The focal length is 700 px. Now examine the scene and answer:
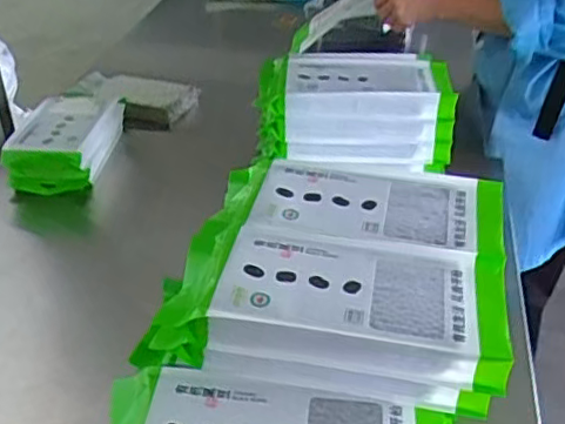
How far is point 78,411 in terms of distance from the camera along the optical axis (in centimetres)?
69.7

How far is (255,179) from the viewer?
73.4 cm

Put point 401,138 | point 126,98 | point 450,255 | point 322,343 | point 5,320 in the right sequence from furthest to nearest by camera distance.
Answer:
point 126,98, point 401,138, point 5,320, point 450,255, point 322,343

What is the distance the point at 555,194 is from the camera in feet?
4.275

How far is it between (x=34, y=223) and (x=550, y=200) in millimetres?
906

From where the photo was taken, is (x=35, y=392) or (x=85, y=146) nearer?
(x=35, y=392)

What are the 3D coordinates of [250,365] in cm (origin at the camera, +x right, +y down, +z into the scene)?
(-2.5, 12.3, 56.1)

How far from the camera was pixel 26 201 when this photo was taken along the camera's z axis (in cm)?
106.5

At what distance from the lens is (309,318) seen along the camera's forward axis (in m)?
0.533

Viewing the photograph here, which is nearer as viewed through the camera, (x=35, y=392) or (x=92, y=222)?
(x=35, y=392)

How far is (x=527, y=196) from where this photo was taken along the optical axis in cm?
129.5

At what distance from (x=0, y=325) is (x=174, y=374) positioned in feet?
1.046

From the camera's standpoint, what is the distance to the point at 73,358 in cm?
75.6

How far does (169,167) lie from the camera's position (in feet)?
3.691

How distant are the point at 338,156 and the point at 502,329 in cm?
50.4

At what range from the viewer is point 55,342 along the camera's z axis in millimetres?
781

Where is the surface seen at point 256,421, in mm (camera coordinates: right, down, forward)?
(-20, 160, 534)

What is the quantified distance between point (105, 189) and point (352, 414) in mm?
702

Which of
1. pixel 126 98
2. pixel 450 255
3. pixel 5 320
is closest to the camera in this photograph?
pixel 450 255

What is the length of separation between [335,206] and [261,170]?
0.101 m

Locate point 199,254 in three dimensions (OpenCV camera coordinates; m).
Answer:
(-0.075, 0.038, 0.632)

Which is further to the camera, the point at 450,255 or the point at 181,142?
the point at 181,142

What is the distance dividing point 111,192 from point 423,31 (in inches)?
32.49
